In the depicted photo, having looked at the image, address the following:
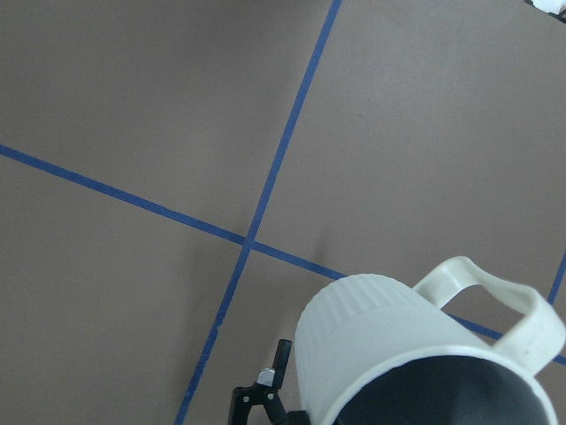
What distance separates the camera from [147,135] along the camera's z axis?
453mm

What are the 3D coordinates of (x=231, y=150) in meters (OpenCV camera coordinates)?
(-0.059, -0.073, 0.466)

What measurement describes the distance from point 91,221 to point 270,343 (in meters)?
0.242

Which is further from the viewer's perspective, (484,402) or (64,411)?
(64,411)

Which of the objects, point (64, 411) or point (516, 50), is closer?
point (64, 411)

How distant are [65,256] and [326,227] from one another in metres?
0.292

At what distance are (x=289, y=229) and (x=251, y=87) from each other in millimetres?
168

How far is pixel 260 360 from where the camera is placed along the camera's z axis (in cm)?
47.9

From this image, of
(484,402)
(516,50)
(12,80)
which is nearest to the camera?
(484,402)

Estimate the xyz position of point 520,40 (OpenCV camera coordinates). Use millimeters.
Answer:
(294, -217, 508)

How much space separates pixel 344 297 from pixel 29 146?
403mm

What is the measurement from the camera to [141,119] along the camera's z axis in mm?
451

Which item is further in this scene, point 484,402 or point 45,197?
point 45,197

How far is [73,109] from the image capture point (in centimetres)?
44.2

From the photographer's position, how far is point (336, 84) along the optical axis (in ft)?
1.574

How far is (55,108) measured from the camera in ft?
1.440

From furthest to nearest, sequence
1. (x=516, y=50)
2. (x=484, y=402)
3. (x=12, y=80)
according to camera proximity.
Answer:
1. (x=516, y=50)
2. (x=12, y=80)
3. (x=484, y=402)

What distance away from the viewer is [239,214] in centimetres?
47.0

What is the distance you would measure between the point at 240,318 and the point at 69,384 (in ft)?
0.651

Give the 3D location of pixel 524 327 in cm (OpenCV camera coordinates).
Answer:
(12.1, 5.6, 20.6)

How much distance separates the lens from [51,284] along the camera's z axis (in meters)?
0.444

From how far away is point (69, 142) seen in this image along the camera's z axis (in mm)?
442

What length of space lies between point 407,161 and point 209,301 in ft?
0.937
